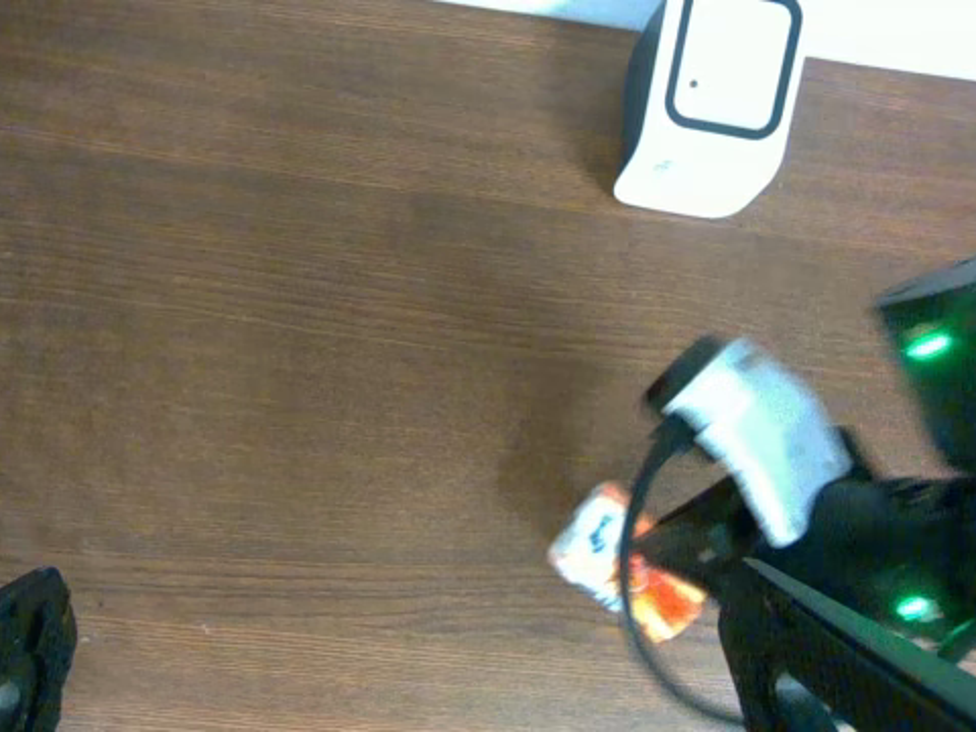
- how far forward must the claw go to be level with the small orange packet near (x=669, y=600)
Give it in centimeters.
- 20cm
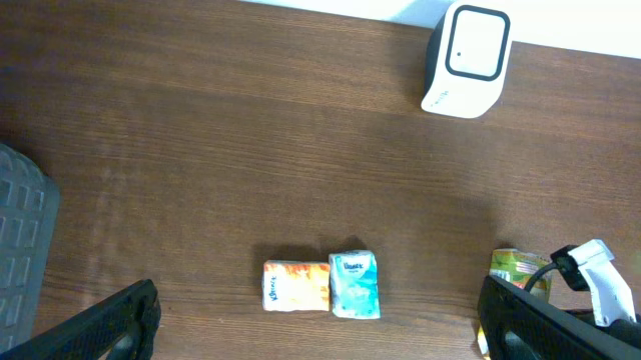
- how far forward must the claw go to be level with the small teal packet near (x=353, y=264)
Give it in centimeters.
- 22cm
